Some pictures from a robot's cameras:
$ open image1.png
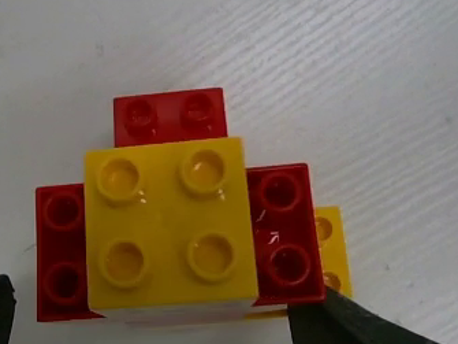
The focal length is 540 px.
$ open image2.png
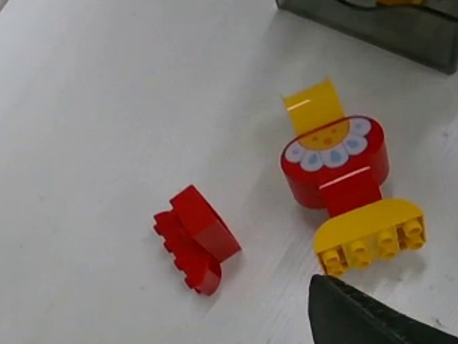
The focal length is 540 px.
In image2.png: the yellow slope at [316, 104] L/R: right
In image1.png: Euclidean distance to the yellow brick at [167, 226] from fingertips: 5cm
